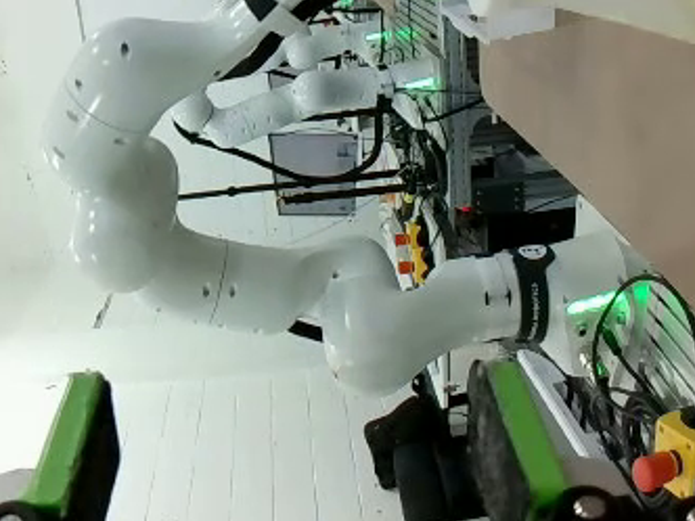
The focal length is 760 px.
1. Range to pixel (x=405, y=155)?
2460 millimeters
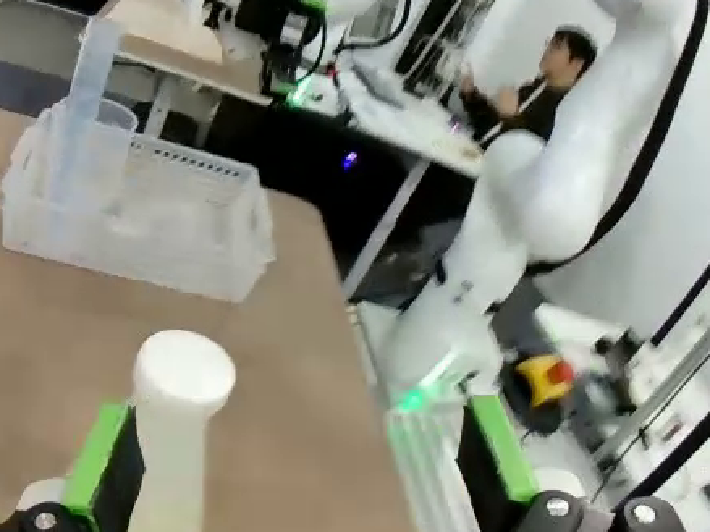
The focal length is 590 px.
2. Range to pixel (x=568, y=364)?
964 millimeters
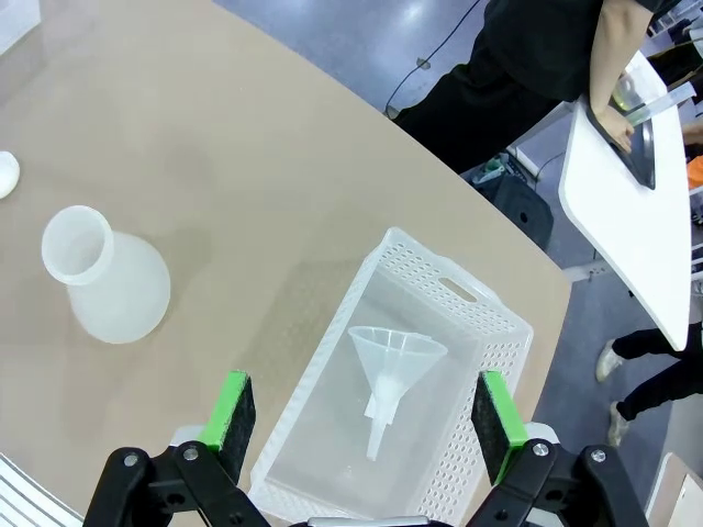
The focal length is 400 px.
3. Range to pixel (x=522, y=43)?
684 millimeters
